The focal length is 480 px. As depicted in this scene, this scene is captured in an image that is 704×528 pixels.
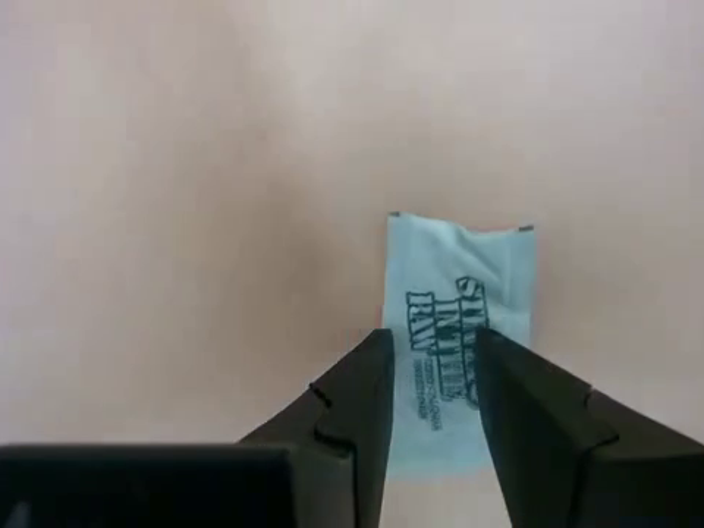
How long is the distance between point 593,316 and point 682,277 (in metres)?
0.023

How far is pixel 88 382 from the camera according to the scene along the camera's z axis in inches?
4.86

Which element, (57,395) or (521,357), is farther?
(57,395)

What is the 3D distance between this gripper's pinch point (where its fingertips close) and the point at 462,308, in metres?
0.012

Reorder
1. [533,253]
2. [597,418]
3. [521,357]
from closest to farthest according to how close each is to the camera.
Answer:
[597,418] → [521,357] → [533,253]

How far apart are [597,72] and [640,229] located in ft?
0.120

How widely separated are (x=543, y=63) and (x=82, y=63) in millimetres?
102

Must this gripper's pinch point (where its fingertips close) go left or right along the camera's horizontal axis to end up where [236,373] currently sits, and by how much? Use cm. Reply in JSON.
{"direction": "left", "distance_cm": 4.7}

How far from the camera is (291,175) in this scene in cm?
10.9

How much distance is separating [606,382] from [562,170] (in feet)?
0.174

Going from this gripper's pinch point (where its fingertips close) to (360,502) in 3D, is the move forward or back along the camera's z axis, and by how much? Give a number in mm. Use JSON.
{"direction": "back", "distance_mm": 45}

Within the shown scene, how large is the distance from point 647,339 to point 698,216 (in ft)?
0.102

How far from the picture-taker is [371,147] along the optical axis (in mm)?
107

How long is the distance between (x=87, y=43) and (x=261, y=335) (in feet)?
0.249

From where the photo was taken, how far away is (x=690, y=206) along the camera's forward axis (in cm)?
10.3

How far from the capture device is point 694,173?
0.332ft

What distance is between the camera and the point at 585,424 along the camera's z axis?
0.200ft

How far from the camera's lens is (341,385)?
0.076 metres

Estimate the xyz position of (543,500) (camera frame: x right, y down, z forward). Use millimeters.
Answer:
(29, 36, 68)

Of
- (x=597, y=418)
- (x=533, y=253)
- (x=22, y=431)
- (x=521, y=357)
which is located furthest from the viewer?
(x=22, y=431)

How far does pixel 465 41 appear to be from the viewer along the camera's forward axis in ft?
0.332

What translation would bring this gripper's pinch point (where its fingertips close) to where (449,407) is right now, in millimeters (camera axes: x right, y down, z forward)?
(6, 16, 8)

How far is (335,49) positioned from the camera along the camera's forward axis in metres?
0.104

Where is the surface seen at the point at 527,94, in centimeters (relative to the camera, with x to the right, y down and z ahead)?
(3.9, -3.7, 10.2)

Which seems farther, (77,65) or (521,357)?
(77,65)

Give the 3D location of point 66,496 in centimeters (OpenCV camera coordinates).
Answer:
(-2.2, 1.8, 3.7)
